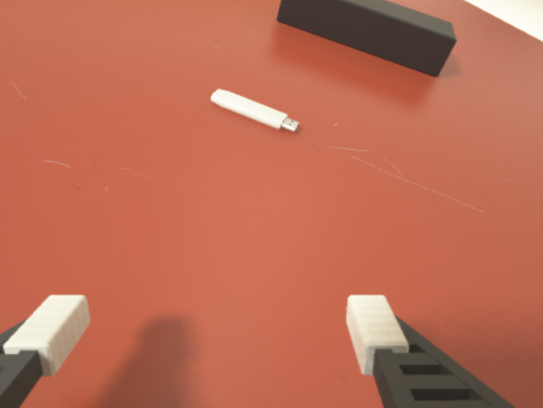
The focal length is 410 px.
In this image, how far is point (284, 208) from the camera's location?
0.16m

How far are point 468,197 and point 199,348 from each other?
15.1 cm

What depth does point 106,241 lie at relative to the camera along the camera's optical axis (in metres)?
0.13

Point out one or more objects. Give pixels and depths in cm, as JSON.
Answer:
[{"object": "block", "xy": [367, 23], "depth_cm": 30.9}, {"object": "plug", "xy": [253, 111], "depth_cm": 20.0}]

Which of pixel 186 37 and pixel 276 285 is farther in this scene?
pixel 186 37

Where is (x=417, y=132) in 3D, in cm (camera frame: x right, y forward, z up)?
(8.5, 23.8, 4.1)

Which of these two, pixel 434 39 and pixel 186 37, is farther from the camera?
pixel 434 39

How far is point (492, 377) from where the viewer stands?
12.3 cm

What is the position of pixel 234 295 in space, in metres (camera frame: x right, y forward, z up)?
(-0.011, 0.123, -0.027)

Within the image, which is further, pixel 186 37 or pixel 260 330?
pixel 186 37

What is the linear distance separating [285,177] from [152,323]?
0.09 metres

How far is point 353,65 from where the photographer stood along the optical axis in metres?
0.29

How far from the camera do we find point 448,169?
214 millimetres

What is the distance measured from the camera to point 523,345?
0.446 feet

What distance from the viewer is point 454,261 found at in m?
0.16

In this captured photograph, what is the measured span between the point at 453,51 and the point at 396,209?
0.939ft

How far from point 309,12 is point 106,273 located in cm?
26.9

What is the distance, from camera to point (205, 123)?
191 mm
